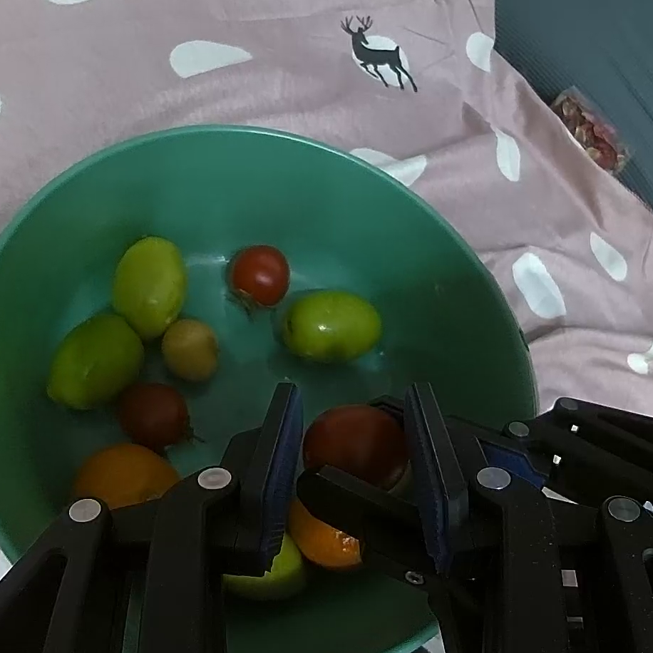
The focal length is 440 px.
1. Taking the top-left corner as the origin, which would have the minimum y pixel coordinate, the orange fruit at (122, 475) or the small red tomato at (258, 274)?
the small red tomato
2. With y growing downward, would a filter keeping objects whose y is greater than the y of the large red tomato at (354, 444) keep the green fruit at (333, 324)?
no
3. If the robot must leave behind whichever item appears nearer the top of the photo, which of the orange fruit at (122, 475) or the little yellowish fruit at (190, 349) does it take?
the orange fruit
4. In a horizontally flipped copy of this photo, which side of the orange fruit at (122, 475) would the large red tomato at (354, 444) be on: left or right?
left
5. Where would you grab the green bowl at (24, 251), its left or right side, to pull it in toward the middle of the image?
right
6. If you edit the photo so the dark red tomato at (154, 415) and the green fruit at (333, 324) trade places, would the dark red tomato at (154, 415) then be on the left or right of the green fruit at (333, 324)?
right
